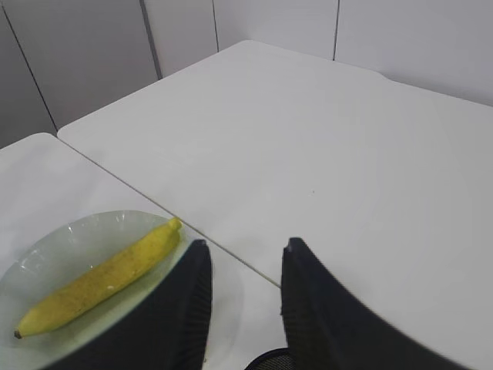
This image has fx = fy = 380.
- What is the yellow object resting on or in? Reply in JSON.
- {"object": "yellow object", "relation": "in", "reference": "pale round dish"}
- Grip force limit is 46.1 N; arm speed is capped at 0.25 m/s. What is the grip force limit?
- 46.1 N
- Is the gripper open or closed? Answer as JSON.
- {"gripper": "open"}
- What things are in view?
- A yellow banana-like object, a pale round dish, white table surfaces, a round black object at the bottom edge and two dark gripper fingers are in view.
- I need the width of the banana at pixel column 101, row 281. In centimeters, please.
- 3.8 cm.
